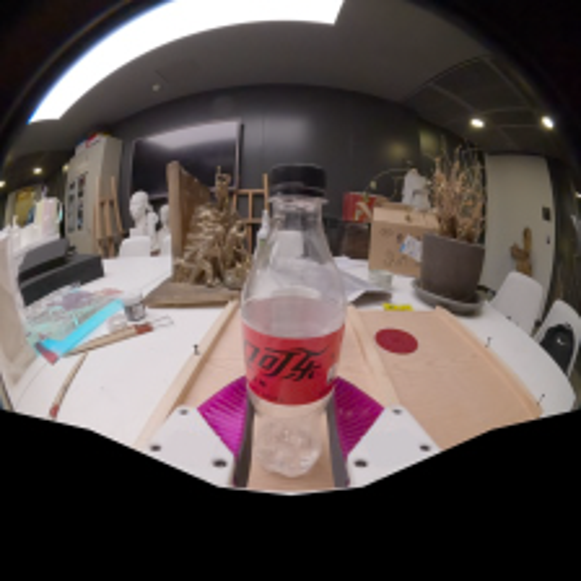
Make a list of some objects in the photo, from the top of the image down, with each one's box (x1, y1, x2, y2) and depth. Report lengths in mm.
- black television: [132, 119, 241, 200], 2051 mm
- brown sculpture: [174, 169, 252, 290], 560 mm
- white plaster bust: [130, 192, 158, 252], 2040 mm
- cardboard box: [368, 202, 438, 278], 823 mm
- brown plant pot: [420, 233, 485, 303], 508 mm
- white chair: [119, 236, 150, 257], 1610 mm
- small glass jar: [122, 290, 145, 322], 419 mm
- wooden tray: [135, 301, 540, 490], 256 mm
- red round coaster: [376, 329, 418, 355], 395 mm

